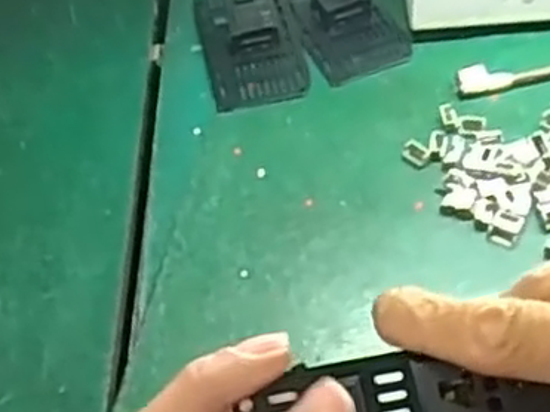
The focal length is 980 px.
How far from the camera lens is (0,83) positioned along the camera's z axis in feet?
2.469

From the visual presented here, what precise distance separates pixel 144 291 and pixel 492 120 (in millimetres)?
261

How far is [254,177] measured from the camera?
658mm

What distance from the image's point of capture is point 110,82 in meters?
0.738

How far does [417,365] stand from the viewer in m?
0.265

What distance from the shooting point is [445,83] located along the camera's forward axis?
69.1 centimetres

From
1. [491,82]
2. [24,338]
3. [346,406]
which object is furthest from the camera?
[491,82]

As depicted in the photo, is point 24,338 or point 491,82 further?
point 491,82

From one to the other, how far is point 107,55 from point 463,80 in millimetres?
270

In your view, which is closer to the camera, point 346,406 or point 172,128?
point 346,406

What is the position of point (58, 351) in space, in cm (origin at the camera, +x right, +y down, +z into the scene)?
(-12.9, 8.7, 58.6)

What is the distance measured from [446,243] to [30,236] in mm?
269

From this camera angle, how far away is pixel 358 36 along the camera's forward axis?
743 millimetres

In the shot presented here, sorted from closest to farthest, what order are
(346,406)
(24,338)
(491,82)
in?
1. (346,406)
2. (24,338)
3. (491,82)

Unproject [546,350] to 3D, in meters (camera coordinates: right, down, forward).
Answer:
(0.067, 0.036, 0.240)

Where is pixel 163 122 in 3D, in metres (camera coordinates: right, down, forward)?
(-0.079, -0.059, 0.703)

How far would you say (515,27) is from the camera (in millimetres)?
722

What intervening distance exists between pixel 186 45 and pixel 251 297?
0.247 meters

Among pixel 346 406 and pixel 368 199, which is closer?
pixel 346 406

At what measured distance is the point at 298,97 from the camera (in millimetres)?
704

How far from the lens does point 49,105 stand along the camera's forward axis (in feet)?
2.403

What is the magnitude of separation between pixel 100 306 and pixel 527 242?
0.264 m

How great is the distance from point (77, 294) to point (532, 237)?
282 millimetres
